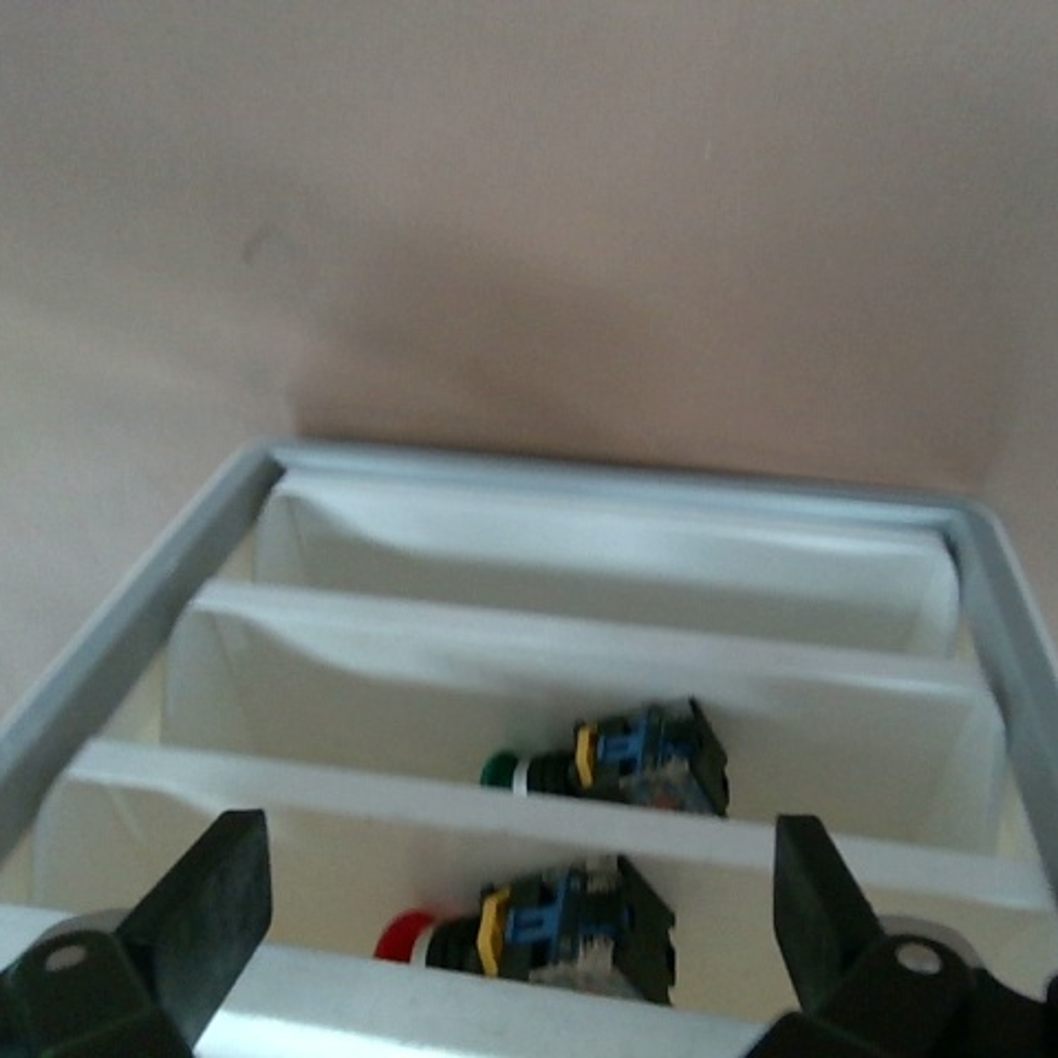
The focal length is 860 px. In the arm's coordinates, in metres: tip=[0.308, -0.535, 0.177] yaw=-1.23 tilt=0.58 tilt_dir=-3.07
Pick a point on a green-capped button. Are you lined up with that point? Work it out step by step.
Green-capped button: pixel (616, 761)
Going straight down, the gripper lands at: (633, 405)
Error right in the image ≈ 0.008 m
Error up in the image ≈ -0.069 m
Image right, in the arm's axes = (cos(yaw), sin(yaw)) = (cos(-1.23), sin(-1.23)) = (0.334, -0.942)
Image up, in the arm's axes = (-sin(yaw), cos(yaw)) = (0.942, 0.334)
Move = error right · image right + error up · image up = 0.008 · (0.334, -0.942) + (-0.069) · (0.942, 0.334) = (-0.062, -0.031) m
Target = tip + move = (0.308, -0.535) + (-0.062, -0.031) = (0.246, -0.566) m
Length of the move = √((-0.062)² + (-0.031)²) = 0.069 m
Lined up (within 0.02 m)? 0.069 ≥ 0.02, so no
